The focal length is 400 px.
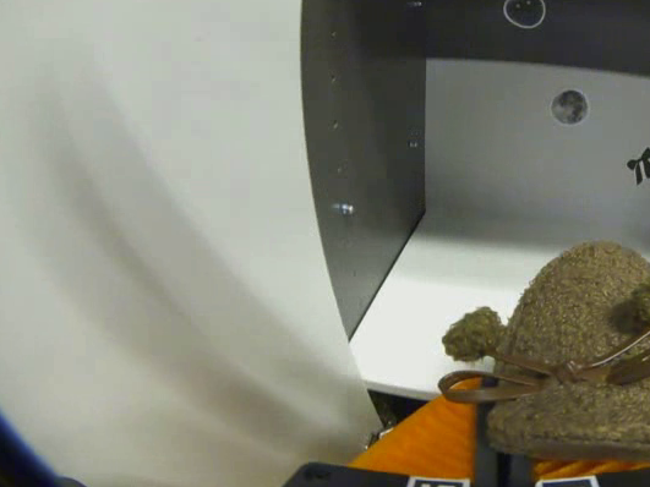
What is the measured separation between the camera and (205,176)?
0.447 ft

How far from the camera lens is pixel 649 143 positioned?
29.7 cm

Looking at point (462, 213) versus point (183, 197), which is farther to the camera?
point (462, 213)

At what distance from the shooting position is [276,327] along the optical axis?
18.9cm

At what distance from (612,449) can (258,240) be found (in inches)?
6.05

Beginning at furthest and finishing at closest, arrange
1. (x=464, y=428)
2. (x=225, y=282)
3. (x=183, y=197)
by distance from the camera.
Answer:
(x=225, y=282) > (x=183, y=197) > (x=464, y=428)

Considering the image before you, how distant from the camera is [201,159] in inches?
5.20

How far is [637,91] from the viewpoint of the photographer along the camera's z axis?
27.5 cm

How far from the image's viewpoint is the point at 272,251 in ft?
0.593

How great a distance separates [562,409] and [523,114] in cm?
37.0

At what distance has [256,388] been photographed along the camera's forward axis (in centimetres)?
17.7

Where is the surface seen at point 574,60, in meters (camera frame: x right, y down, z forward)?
(0.237, -0.214, 0.294)

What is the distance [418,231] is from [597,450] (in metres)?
0.370

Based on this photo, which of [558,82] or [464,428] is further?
[558,82]

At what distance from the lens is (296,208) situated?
0.193 meters

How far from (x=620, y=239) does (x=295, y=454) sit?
15.85 inches

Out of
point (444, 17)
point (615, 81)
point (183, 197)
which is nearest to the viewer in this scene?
point (183, 197)

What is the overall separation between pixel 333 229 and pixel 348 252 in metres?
0.033

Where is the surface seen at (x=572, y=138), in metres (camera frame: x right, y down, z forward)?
(0.259, -0.128, 0.341)

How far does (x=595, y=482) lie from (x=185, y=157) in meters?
0.154

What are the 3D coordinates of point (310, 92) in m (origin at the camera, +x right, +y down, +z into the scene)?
(-0.013, -0.090, 0.200)

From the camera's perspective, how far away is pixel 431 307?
0.319 meters

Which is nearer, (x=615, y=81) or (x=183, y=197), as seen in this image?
(x=183, y=197)
